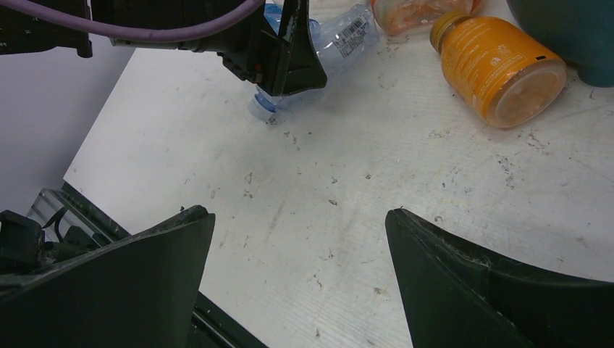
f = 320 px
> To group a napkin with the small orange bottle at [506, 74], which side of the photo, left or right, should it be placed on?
right
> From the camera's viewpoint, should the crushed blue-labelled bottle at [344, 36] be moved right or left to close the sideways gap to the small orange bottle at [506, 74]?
right
